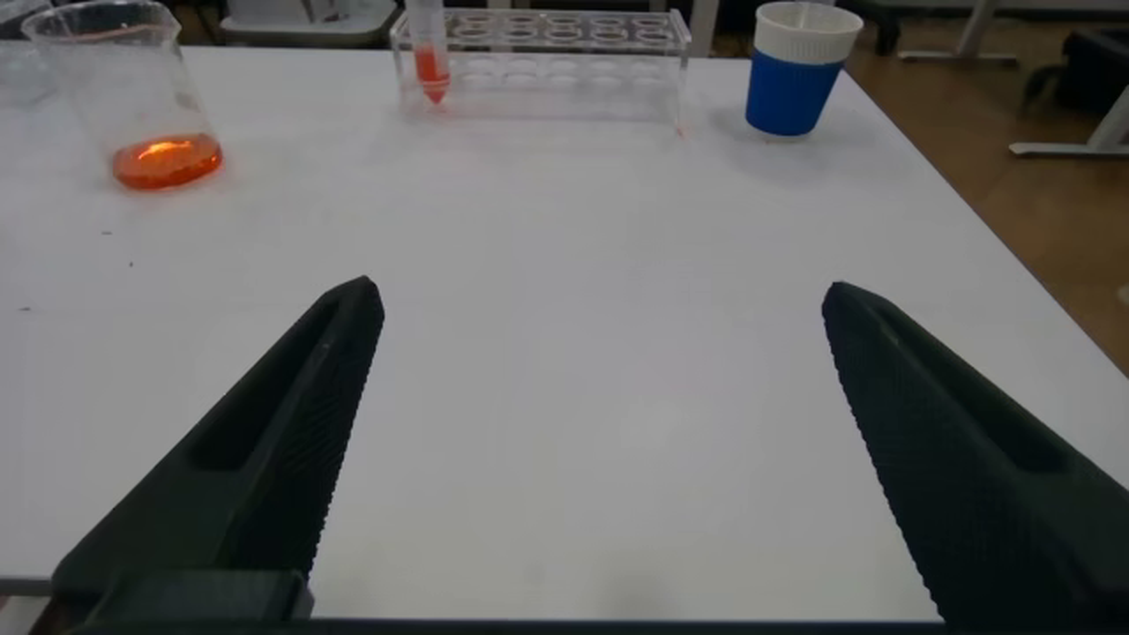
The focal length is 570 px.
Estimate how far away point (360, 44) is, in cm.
202.2
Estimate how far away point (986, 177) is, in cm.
189.7
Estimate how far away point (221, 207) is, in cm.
40.3
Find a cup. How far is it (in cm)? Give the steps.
Location: (805, 36)
Edge pixels: (753, 64), (837, 74)
Size in the image = √((837 − 753)² + (74 − 64)²) = 85 px
Physical size ≈ 6.4 cm
Distance = focal length × physical size / size in the image = 570 × 6.4 / 85 = 42.9 cm
